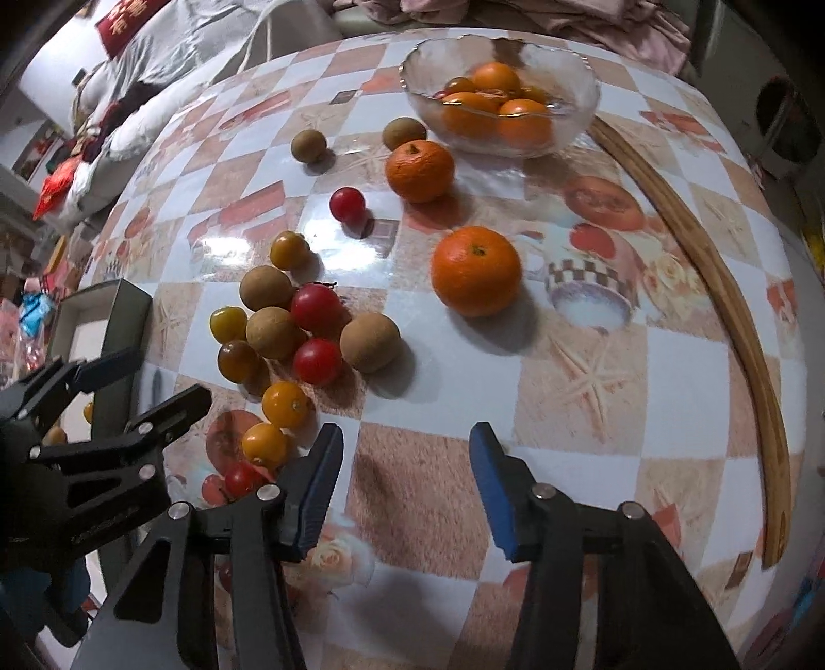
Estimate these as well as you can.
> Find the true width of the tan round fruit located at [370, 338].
~2.5cm
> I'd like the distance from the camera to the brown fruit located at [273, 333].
~13.6cm
